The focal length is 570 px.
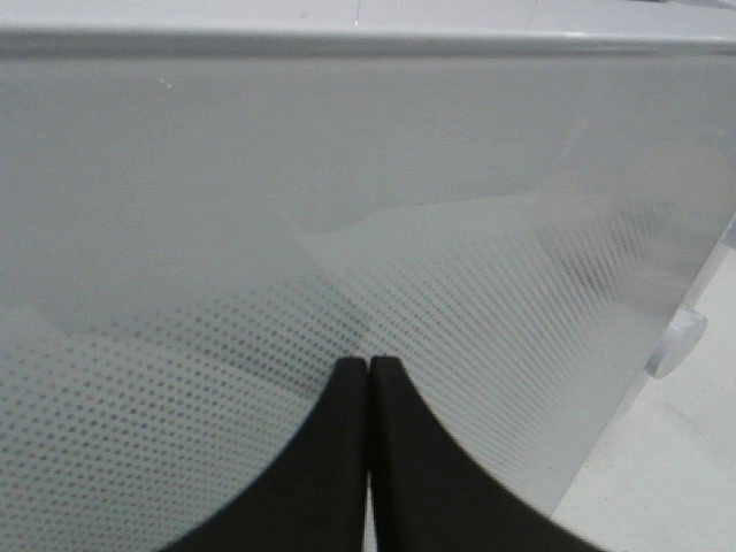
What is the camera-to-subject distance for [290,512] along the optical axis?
66 millimetres

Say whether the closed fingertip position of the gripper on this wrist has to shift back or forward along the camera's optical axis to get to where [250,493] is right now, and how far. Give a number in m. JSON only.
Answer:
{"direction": "back", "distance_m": 0.050}

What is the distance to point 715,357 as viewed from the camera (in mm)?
458

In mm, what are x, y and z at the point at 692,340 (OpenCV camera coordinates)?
(157, 43, 275)

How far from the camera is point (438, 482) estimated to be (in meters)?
0.07

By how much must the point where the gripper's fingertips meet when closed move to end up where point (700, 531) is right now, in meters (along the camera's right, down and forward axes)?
(0.195, 0.132, 0.212)

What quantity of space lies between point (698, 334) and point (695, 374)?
19.4 cm

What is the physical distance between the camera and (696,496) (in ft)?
1.15

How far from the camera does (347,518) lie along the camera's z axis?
0.214 ft

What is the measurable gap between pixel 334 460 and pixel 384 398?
0.066 ft

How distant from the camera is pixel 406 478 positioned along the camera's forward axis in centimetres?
7.4

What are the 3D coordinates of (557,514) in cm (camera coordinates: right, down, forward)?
(11.0, 15.1, 32.8)

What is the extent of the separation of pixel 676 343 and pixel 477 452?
0.438 feet

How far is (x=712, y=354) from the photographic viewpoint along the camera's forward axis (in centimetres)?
46.0

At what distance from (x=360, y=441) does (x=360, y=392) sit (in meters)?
0.01

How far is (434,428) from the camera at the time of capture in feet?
0.29

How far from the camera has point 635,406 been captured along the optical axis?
1.325 feet

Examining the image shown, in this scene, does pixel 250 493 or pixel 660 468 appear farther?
pixel 660 468

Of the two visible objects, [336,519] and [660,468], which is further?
[660,468]

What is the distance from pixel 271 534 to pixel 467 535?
0.02 m

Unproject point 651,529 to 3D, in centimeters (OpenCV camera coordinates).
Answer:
(16.4, 16.0, 33.0)

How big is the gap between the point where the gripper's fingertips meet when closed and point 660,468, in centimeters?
32.6

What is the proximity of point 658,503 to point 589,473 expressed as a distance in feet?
0.14
